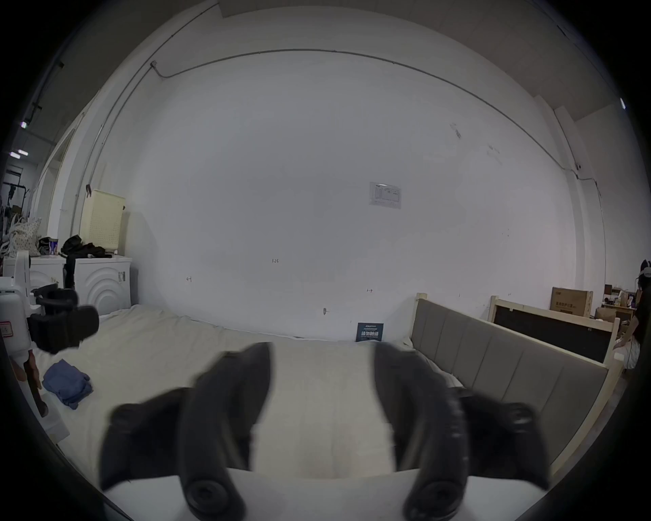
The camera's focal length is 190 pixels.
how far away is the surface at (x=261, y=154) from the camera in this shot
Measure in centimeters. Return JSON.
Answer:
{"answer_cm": 117.8}
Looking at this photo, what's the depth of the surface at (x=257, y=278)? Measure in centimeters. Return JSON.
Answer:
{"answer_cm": 117.6}
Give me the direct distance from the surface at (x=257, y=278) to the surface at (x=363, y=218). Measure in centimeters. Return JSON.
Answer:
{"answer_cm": 77.9}
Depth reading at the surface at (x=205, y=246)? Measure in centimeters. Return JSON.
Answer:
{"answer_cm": 116.4}
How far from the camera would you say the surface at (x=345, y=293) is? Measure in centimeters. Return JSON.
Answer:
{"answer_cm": 119.8}
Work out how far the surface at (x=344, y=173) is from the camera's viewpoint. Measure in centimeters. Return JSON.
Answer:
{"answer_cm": 120.1}
